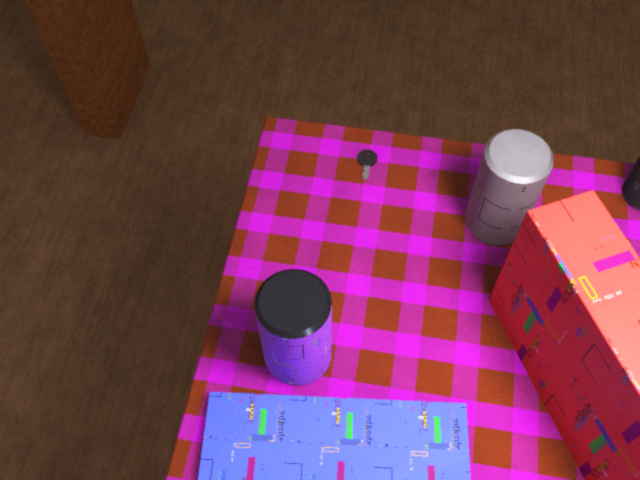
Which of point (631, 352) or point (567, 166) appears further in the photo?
point (567, 166)

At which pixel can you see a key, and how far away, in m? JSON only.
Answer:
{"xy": [366, 161], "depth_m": 0.829}

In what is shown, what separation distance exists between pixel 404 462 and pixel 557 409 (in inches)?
5.86

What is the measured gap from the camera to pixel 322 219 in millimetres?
791

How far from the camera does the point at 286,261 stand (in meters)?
0.764

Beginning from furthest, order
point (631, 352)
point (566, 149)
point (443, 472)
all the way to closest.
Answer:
point (566, 149), point (443, 472), point (631, 352)

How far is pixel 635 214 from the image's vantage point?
2.595ft

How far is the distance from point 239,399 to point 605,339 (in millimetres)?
331

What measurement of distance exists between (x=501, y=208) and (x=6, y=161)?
1671 mm

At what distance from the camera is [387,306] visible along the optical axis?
73.5 cm

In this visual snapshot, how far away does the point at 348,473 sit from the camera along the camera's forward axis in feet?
2.093

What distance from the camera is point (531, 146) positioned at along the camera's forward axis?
2.255 feet

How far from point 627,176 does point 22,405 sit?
1.392 metres

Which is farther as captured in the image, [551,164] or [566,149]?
[566,149]

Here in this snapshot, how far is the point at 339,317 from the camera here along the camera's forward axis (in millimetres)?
729

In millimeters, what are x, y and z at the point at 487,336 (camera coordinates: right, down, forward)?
(168, 97, 717)

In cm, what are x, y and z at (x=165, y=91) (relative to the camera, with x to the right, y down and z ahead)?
(-45.9, -44.1, 212.1)

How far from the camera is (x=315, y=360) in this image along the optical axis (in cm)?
64.6
